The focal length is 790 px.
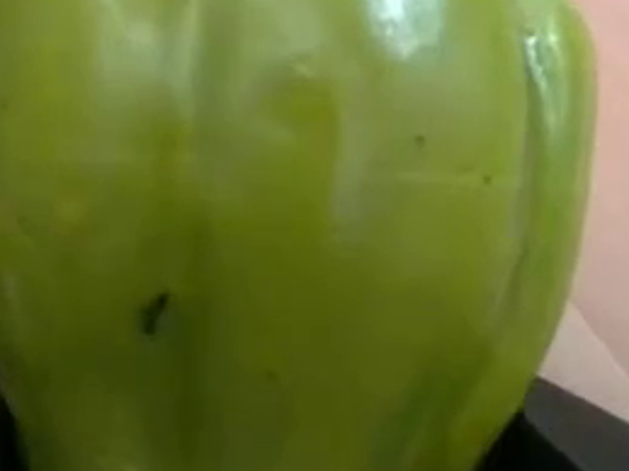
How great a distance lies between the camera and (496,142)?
0.265 ft

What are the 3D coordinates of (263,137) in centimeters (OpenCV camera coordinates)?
(-0.5, -0.9, 7.2)

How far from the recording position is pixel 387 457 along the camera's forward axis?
0.283 feet

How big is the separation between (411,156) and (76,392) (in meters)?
0.04

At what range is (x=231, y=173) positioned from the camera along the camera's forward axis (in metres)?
0.07

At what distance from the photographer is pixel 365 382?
8.1 centimetres

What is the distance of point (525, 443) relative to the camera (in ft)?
0.28

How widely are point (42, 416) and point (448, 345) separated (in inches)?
1.62

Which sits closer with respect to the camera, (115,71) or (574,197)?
(115,71)

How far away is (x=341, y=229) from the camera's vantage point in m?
0.07

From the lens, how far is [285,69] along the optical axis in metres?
0.07

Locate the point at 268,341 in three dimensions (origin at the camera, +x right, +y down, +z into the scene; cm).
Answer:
(-0.5, 1.0, 7.8)

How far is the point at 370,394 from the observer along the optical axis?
0.08 m

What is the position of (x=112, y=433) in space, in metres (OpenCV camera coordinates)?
(-0.022, 0.021, 0.082)

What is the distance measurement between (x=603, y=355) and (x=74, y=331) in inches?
3.10

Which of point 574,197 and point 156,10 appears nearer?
point 156,10

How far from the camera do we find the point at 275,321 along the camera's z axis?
0.08 m

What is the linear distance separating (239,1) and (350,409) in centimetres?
4.2

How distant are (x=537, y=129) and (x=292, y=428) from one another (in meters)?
0.04
